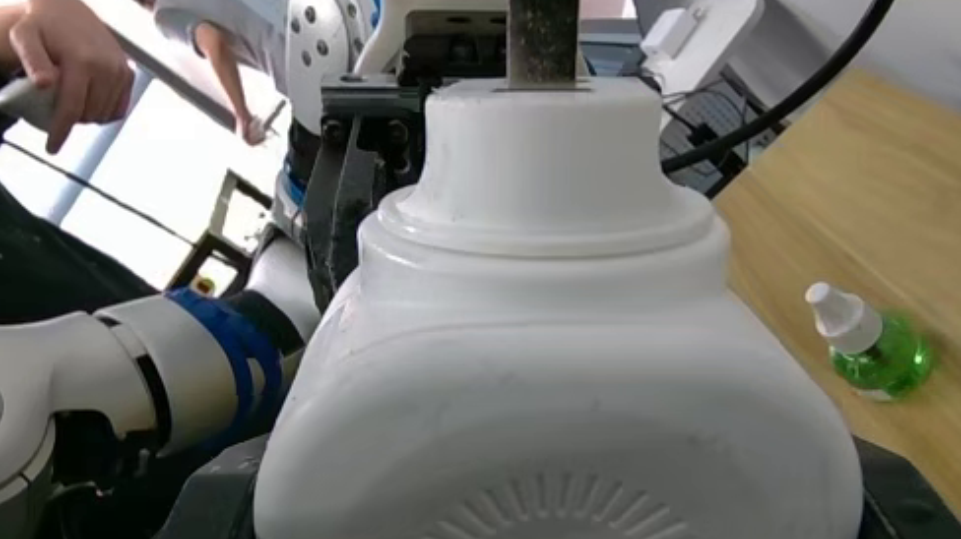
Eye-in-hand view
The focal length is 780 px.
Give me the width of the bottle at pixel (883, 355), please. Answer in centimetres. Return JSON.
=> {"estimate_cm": 3.8}
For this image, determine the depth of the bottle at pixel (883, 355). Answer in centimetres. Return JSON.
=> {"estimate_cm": 39.8}
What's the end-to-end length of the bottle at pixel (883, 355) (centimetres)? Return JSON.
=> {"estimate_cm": 7.8}
